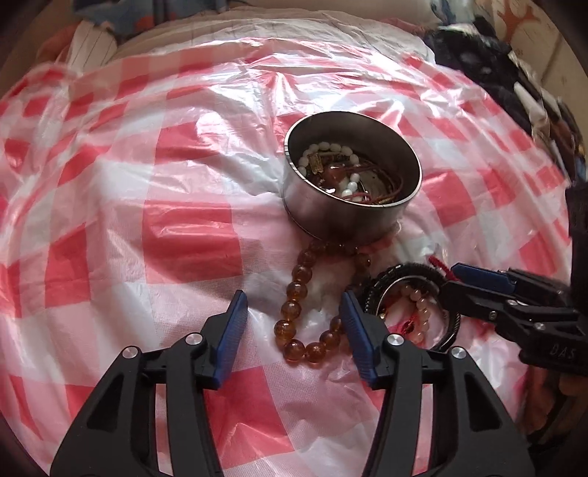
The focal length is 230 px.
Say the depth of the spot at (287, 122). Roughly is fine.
203 mm
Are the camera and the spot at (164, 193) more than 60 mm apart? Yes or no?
Yes
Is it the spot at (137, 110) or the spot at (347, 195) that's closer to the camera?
The spot at (347, 195)
